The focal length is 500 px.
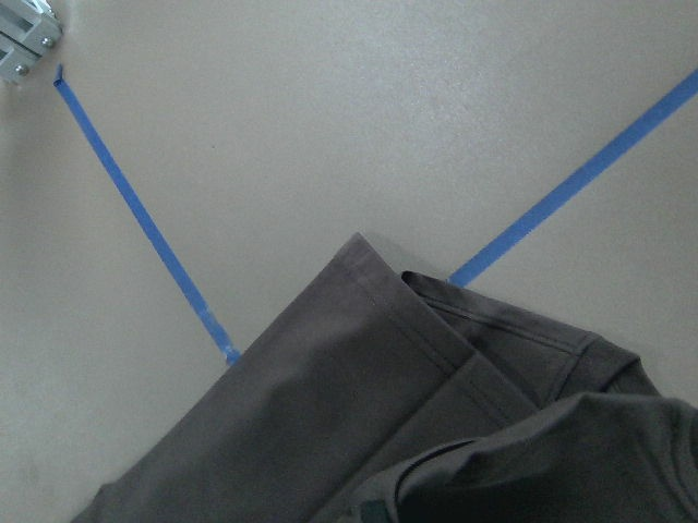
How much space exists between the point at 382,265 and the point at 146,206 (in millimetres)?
185

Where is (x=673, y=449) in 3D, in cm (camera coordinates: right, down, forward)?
(14.0, 8.2, 21.7)

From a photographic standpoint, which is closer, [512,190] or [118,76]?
[512,190]

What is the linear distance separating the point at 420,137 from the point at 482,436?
17.7 centimetres

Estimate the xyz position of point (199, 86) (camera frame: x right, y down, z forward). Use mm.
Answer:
(-112, -129, 374)

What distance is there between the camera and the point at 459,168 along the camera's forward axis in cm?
30.0

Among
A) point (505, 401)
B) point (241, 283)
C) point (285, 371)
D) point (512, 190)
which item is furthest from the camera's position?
point (241, 283)

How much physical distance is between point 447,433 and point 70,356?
27.1 centimetres

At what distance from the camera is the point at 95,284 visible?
14.51 inches

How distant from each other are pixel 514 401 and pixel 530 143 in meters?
0.145

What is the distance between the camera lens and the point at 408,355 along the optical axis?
0.933 ft

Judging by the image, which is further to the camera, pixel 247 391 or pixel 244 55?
pixel 244 55

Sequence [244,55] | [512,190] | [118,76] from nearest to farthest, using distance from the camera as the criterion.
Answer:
[512,190], [244,55], [118,76]

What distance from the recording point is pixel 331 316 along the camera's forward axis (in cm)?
30.6

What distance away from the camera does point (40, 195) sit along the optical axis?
15.87 inches

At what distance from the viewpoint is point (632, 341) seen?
0.255m

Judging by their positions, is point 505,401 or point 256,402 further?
point 256,402

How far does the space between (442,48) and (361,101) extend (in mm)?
60

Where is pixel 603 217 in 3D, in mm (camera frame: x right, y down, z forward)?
(135, -23, 269)

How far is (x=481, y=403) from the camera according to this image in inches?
10.56

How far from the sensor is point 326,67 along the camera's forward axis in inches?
13.49

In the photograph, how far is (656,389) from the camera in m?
0.247

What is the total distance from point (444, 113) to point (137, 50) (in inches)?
10.03
